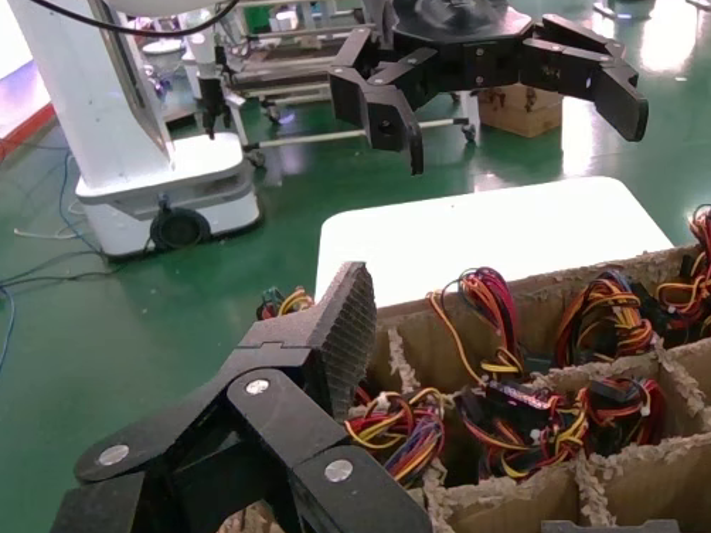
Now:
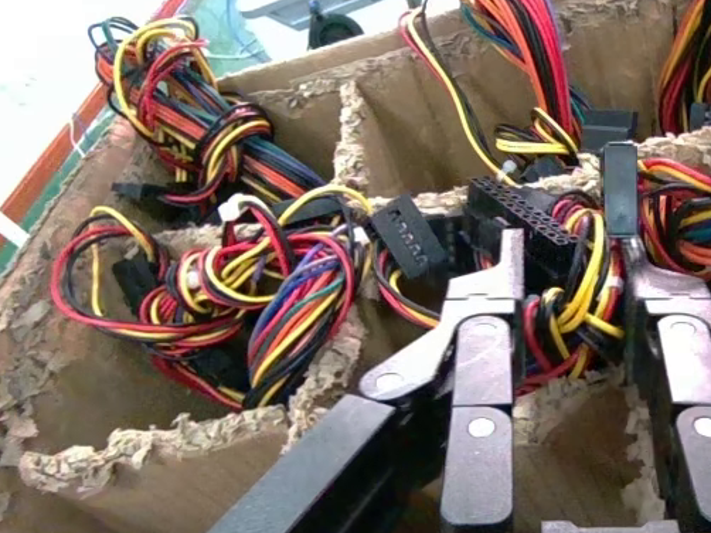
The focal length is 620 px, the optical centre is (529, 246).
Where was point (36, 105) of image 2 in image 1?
out of view
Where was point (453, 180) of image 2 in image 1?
[436, 383]
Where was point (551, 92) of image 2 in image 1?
[510, 341]
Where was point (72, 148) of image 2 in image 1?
out of view
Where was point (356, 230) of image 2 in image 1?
[440, 408]
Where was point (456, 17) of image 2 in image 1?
[456, 297]
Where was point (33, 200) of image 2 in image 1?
out of view
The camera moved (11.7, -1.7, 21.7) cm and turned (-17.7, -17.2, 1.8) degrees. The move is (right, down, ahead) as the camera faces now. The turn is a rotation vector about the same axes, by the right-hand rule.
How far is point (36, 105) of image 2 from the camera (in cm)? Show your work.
Match in image 1: out of view, so can't triangulate
Depth by eye ≈ 242.7 cm
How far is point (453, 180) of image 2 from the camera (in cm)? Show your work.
Match in image 1: (436, 383)
Lens distortion: small
Corrected for the turn = (436, 383) rotated by (17.7, 17.2, -1.8) degrees = (626, 188)
Parallax in x = 626 - 453 = 173 px
Pixels from centre = 626 - 529 = 97 px
Depth = (focal length * move right - pixels from centre * move ahead) / parallax = (620 * 11.7 - 97 * 21.7) / 173 = (7254 - 2104.9) / 173 = 5149.1 / 173 = 29.8 cm
